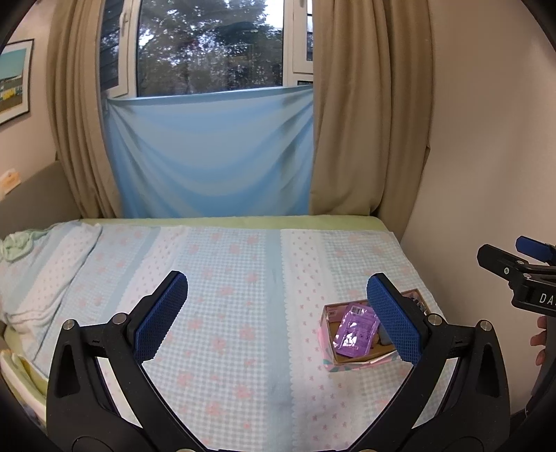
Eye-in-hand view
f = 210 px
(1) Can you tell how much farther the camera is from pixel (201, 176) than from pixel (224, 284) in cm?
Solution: 41 cm
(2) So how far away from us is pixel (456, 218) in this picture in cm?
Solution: 64 cm
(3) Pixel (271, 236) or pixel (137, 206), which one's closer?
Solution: pixel (271, 236)
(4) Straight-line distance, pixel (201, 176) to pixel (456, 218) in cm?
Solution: 124 cm
